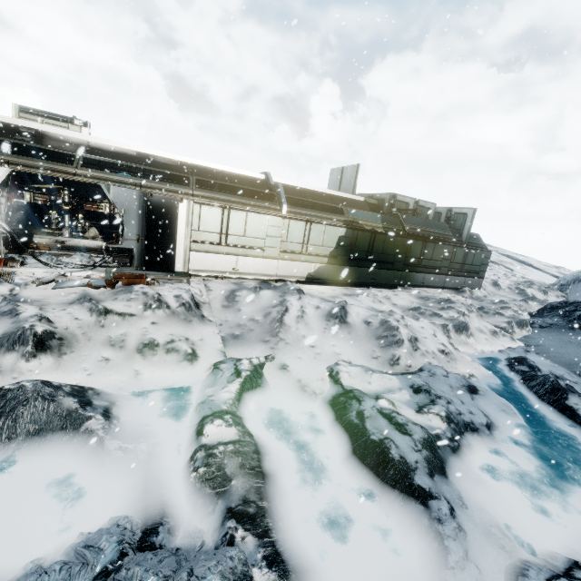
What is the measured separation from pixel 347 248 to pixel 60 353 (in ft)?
37.0

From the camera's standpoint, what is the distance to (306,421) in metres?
5.85

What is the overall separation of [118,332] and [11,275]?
450cm

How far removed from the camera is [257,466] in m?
4.28

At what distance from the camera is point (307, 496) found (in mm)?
4309

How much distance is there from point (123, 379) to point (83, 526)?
2.80 meters

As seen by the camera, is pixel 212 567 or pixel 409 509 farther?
pixel 409 509

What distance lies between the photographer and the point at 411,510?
4094 millimetres

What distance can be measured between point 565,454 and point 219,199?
1228 cm

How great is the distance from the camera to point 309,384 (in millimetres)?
6777

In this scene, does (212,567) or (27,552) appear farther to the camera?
(27,552)

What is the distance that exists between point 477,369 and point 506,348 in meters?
3.83

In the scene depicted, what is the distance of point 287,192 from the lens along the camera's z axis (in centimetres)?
1420

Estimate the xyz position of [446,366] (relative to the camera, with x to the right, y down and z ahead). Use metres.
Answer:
(4.67, 2.28, 8.72)

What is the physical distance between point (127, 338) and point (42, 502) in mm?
3411

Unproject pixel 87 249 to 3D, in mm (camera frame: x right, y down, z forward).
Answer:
(-10307, -2098, 14758)

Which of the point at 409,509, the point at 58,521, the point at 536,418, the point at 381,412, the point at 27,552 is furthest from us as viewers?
the point at 536,418

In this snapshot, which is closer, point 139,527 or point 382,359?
point 139,527

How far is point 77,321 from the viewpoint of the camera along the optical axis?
650cm

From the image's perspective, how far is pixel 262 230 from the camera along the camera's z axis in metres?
11.9

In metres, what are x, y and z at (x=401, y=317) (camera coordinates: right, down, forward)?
(3.89, 0.94, 10.17)

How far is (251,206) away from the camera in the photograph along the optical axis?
1178cm

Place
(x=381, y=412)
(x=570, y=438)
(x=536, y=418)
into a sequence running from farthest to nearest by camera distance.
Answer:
(x=536, y=418) → (x=570, y=438) → (x=381, y=412)
